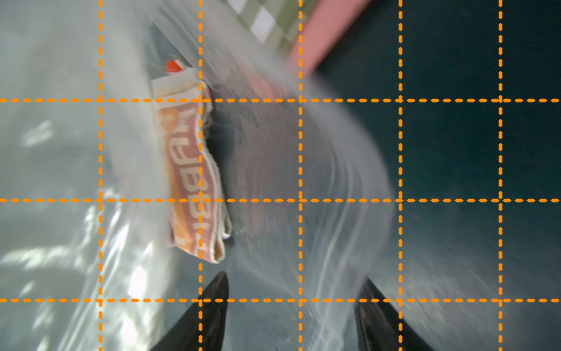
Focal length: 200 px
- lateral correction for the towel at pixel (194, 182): 4.7 inches left.
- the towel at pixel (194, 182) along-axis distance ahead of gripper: 6.7 inches.
